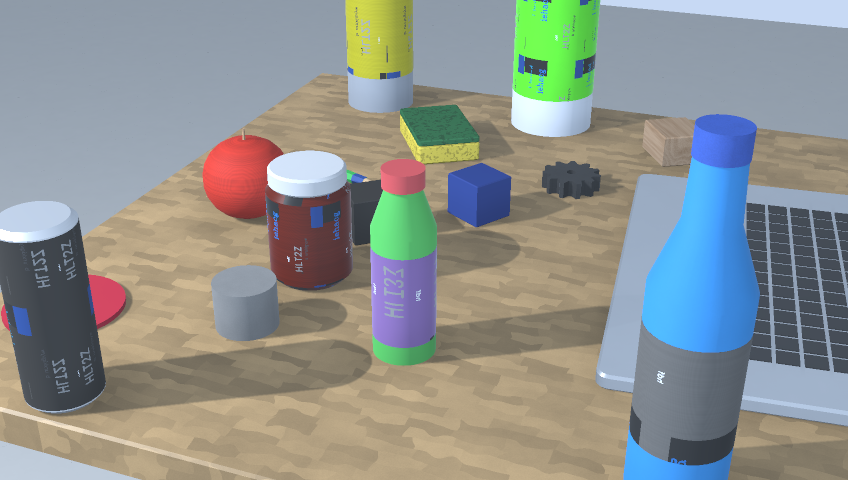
Query: From the camera's viewpoint, is the gear near (571, 179) closer in than pixel (845, 291)?
A. No
B. Yes
Result: A
Query: From the camera's viewpoint, is pixel (739, 454) closer in than the sponge near (439, 134)?
A. No
B. Yes
Result: B
Query: From the camera's viewpoint, is pixel (799, 395) closer in than pixel (358, 173)?
A. Yes
B. No
Result: A
Query: From the camera's viewpoint, is pixel (506, 0) closer in than the block near (669, 140)?
A. Yes
B. No
Result: B
